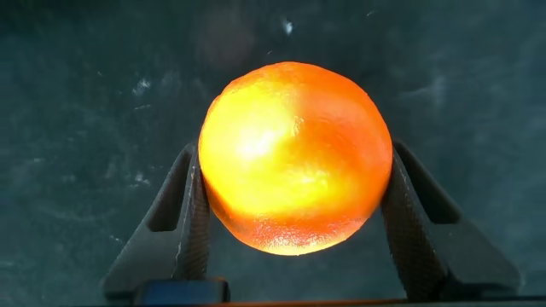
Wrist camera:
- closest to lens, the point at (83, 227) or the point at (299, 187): the point at (299, 187)
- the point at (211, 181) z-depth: 0.09 m
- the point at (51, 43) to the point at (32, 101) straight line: 0.03 m
